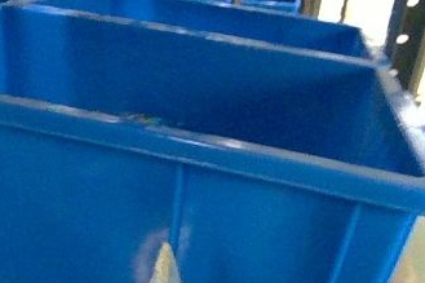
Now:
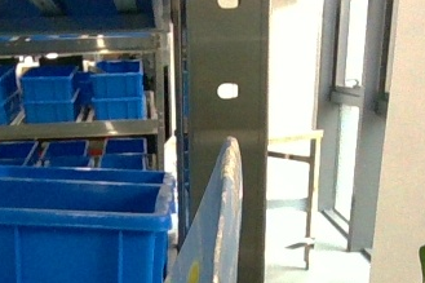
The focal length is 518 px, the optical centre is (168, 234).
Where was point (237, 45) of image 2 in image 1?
out of view
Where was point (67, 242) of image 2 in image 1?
[260, 200]
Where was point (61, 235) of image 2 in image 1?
[251, 189]
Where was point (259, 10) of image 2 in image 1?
out of view
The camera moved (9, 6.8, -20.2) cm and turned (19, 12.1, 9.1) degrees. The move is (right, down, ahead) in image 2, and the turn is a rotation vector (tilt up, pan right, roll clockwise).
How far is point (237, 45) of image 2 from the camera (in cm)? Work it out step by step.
Same point in image 1: out of view, so can't triangulate
Depth ≈ 31.0 cm
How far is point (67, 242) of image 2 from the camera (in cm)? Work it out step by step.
Same point in image 1: (260, 200)
Lens distortion: small
Without the rotation = (260, 200) rotated by (-19, -12.1, -9.1) degrees = (158, 369)
Parallax in y = 369 − 242 = 127 px
Pixels from centre = 369 − 234 = 135 px
Depth = (focal length × move down − pixels from centre × move ahead) / parallax = (518 × 6.8 − 135 × (-20.2)) / 127 = (3522.4 − (-2727)) / 127 = 6249.4 / 127 = 49.2 cm
